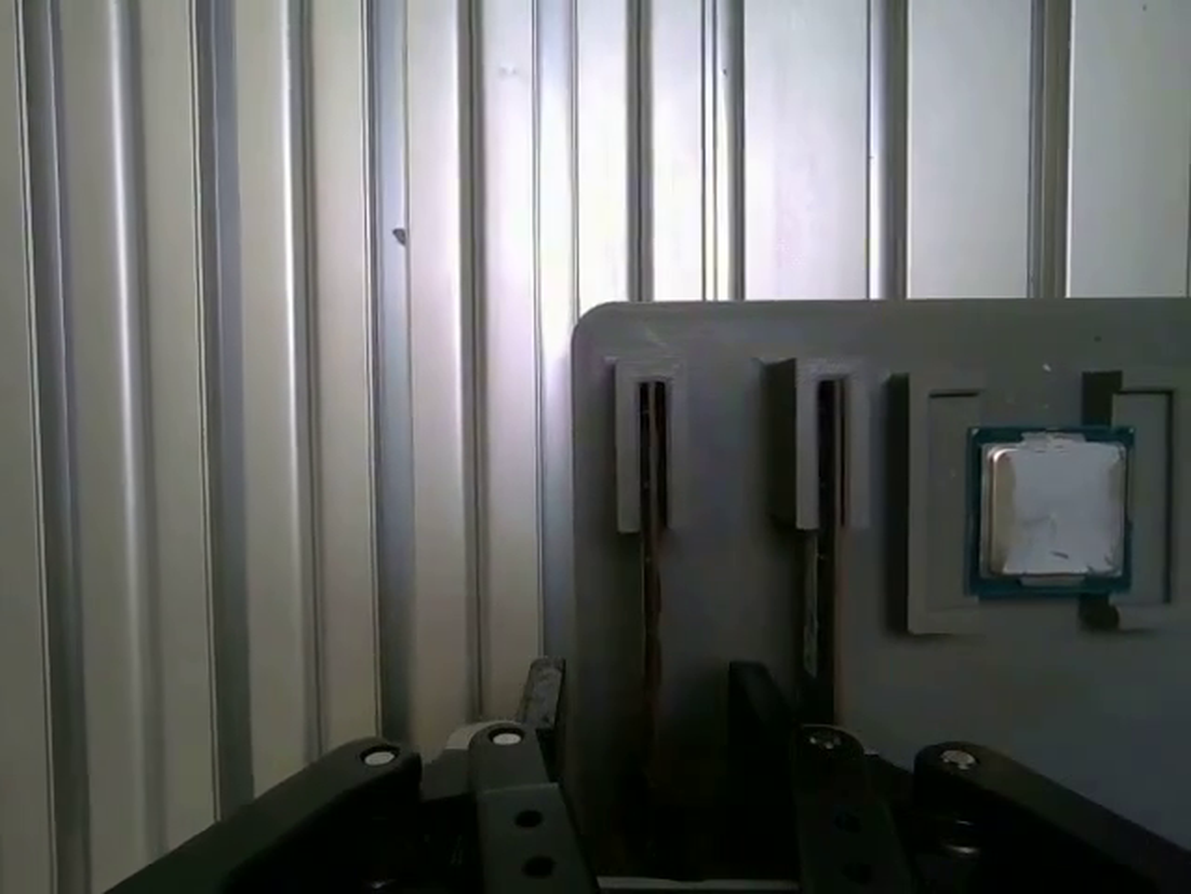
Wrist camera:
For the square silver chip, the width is 0.032 meters.
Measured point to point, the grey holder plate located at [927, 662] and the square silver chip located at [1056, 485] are 0.049 meters apart.
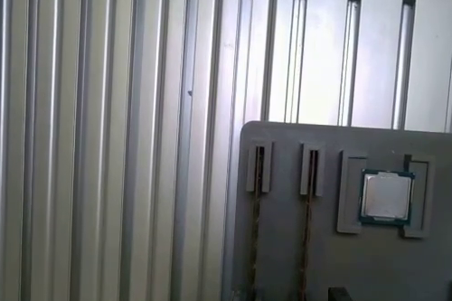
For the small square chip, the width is 0.034 meters.
